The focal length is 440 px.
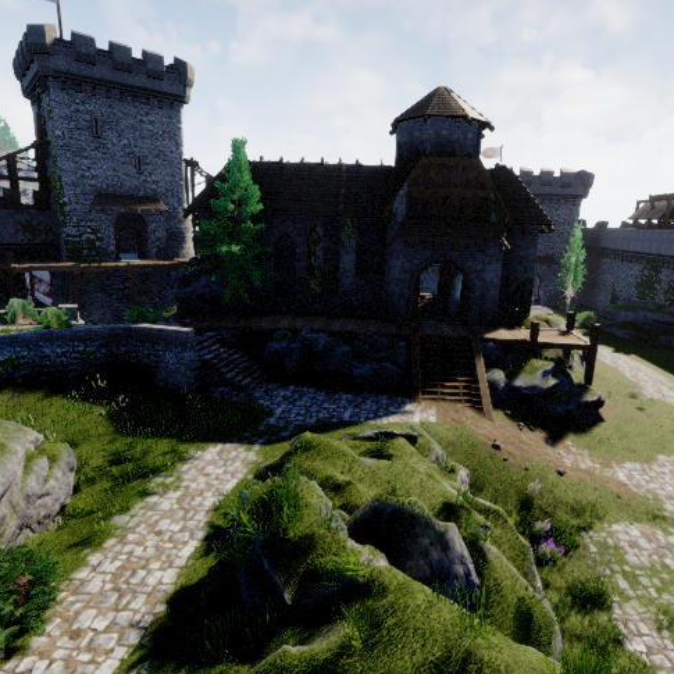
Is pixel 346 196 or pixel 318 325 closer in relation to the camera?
pixel 318 325

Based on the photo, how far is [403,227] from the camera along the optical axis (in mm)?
23417

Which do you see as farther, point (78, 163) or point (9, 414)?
point (78, 163)

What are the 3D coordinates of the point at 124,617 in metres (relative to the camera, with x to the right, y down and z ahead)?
(-3.74, 4.96, 8.43)

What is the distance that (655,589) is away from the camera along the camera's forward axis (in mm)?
12067

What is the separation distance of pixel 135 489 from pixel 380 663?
901cm

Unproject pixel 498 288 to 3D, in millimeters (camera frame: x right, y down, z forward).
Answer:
(8994, -2749, 24021)

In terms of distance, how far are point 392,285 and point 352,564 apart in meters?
18.6

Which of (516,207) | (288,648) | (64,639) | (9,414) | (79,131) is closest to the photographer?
(288,648)

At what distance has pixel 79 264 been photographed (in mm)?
35238

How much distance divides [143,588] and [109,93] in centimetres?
3936

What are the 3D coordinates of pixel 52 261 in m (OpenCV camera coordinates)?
(-22.49, -6.09, 36.59)

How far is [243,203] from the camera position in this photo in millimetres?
24558

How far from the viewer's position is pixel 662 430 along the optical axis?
2145 centimetres

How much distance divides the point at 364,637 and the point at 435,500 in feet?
18.6

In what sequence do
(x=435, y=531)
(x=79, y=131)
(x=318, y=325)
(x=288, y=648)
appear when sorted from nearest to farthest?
(x=288, y=648) → (x=435, y=531) → (x=318, y=325) → (x=79, y=131)

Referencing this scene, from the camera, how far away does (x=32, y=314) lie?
2552 centimetres

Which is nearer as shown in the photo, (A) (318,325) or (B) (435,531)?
(B) (435,531)

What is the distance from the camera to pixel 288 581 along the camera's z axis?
803cm

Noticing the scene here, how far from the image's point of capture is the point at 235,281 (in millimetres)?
25249

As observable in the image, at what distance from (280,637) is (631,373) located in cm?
3135

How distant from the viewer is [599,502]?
1578 cm

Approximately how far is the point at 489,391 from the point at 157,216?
1326 inches
